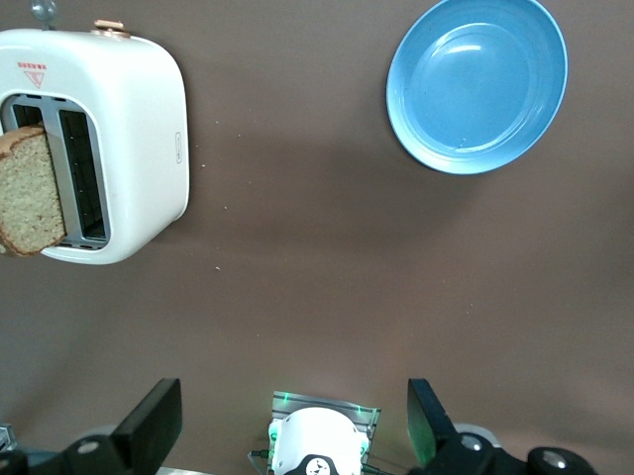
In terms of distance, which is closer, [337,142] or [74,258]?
[74,258]

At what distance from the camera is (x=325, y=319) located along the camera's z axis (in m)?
0.614

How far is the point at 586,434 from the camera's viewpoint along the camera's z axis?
26.68 inches

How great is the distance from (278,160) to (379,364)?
1.235ft

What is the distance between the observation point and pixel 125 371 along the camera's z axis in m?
0.694

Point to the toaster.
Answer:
[128, 148]

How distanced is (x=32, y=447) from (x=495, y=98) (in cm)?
107.9

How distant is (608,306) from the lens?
56.7cm

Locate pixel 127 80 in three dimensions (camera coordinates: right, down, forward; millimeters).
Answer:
(-179, -150, 353)

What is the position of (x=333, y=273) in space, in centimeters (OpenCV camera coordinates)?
(1.9, 4.8, 57.7)

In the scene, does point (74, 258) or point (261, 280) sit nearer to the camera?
point (74, 258)

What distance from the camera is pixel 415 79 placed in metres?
0.450

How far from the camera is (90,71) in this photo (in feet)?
1.065

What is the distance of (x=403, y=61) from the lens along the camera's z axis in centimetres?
43.5

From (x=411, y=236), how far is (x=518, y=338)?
25.3cm

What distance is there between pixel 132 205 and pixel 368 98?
0.297 m

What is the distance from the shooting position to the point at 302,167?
1.679ft

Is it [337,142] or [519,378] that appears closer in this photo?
[337,142]
